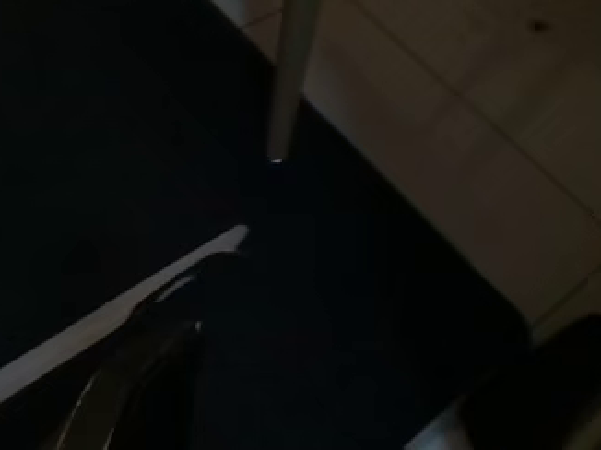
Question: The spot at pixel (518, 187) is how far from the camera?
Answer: About 964mm.

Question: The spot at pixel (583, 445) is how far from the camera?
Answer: About 779mm.

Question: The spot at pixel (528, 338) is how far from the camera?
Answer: About 844mm.

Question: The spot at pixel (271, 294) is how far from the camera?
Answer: About 845mm.

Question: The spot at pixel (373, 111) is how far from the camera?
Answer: About 1014mm.

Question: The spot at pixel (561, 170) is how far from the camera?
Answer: About 985mm.

